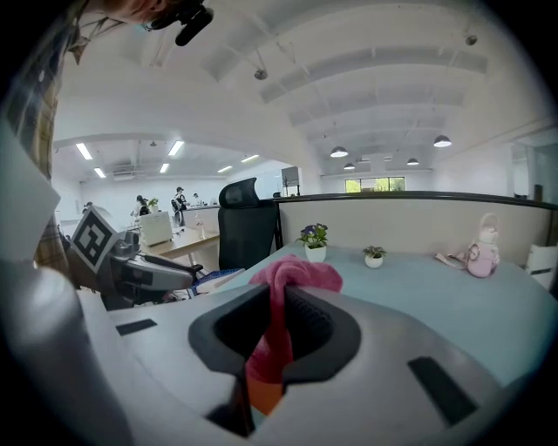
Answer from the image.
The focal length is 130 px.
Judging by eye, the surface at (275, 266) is 11 cm from the camera.
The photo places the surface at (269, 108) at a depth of 298 cm.
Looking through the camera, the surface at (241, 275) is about 45 cm away.
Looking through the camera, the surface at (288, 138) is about 390 cm away.
